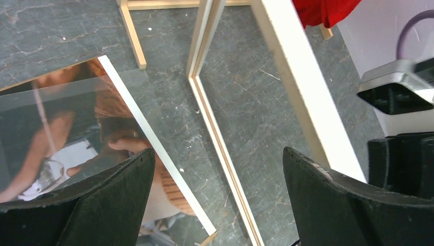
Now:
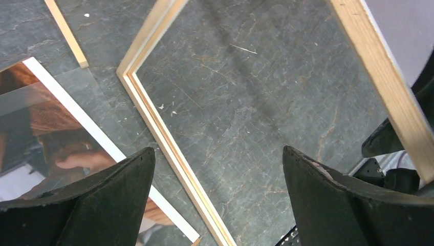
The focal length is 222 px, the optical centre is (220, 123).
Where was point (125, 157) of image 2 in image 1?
[163, 148]
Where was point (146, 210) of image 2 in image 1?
[174, 198]
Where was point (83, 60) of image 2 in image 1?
[143, 63]
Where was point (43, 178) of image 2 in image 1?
[96, 154]
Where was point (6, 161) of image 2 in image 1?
[72, 134]
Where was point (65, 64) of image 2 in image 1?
[127, 64]
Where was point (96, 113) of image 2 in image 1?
[145, 107]
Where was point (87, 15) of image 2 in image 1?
[150, 28]
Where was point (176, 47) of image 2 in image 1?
[215, 64]
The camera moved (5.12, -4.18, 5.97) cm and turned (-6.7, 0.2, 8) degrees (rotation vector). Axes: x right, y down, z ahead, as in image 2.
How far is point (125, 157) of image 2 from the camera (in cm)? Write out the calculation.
Match in image 1: (163, 148)
Lens distortion: small
Without the rotation = (163, 148) rotated by (6.7, -0.2, -8) degrees = (165, 130)
Disparity in x = 165 - 125 = 40 px
Pixels from centre = 165 - 220 = -55 px
Depth = (focal length · move right - pixels from centre · move ahead) / disparity = (222 · 5.12 - (-55) · 5.97) / 40 = (1136.64 - (-328.35)) / 40 = 1464.99 / 40 = 36.6 cm
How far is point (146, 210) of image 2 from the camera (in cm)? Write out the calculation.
Match in image 1: (174, 198)
Lens distortion: small
Without the rotation = (174, 198) rotated by (6.7, -0.2, -8) degrees = (183, 176)
Disparity in x = 183 - 146 = 37 px
Pixels from centre = 183 - 220 = -37 px
Depth = (focal length · move right - pixels from centre · move ahead) / disparity = (222 · 5.12 - (-37) · 5.97) / 37 = (1136.64 - (-220.89)) / 37 = 1357.53 / 37 = 36.7 cm
